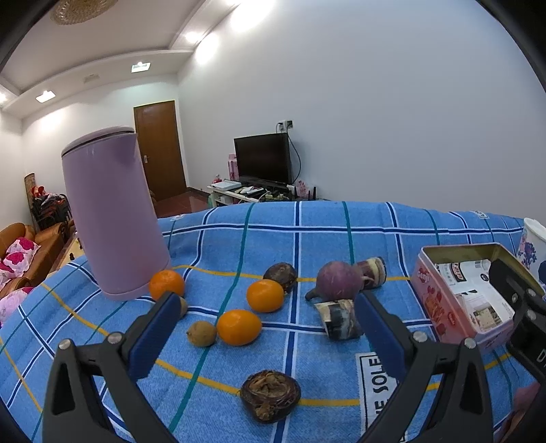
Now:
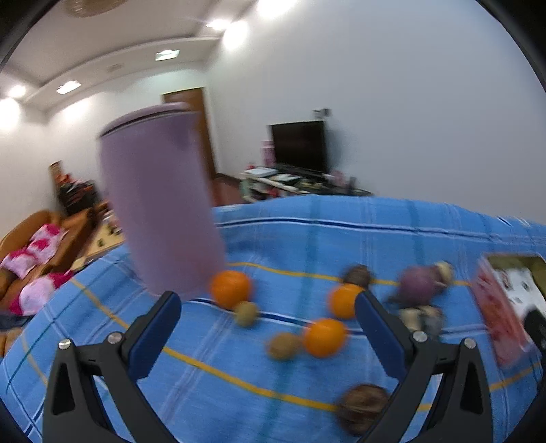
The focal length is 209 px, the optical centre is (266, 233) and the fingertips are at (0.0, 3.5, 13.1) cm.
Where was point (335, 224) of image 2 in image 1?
[268, 227]
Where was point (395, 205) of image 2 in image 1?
[329, 207]
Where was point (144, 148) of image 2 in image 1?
[96, 166]
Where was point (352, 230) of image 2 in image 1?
[283, 233]
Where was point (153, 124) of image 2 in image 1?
[104, 144]
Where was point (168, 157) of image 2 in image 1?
[115, 174]
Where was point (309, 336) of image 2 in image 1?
[219, 324]
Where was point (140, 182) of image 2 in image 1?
[92, 195]
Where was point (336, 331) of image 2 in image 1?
[245, 320]
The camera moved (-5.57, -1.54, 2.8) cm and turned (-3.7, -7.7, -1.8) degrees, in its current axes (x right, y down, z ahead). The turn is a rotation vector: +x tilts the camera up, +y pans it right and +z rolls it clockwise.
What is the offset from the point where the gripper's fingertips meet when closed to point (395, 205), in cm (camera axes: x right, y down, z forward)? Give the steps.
In image 1: (329, 207)
Lens distortion: too large to triangulate
Estimated depth ≈ 28.1 cm
Right of the camera ≈ 20.1 cm
Down from the camera ≈ -4.3 cm
Offset = (right, down, depth) − fingertips = (20.1, -4.3, 28.1) − (0.0, 3.5, 13.1) = (20.1, -7.8, 15.0) cm
Between the fingers? no
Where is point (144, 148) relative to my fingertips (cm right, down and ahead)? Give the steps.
In image 1: (96, 166)
Lens distortion: too large to triangulate
Estimated depth ≈ 17.0 cm
Right of the camera ≈ -12.3 cm
Down from the camera ≈ -8.5 cm
Offset = (right, down, depth) − fingertips = (-12.3, -8.5, 17.0) − (0.0, 3.5, 13.1) = (-12.3, -12.0, 3.9) cm
Between the fingers? no
